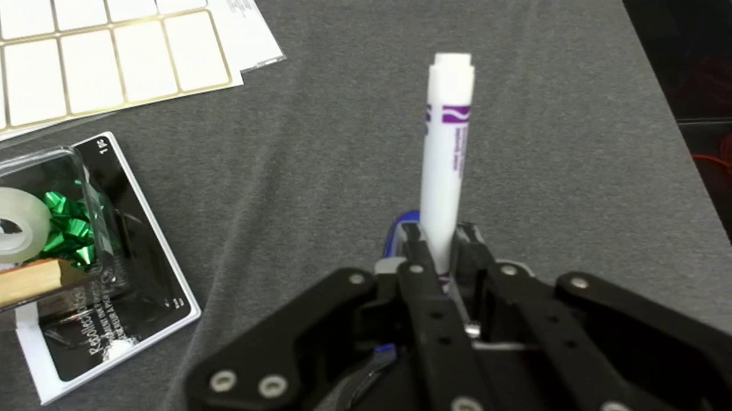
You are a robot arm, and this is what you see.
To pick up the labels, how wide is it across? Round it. 5cm
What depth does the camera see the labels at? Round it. 43cm
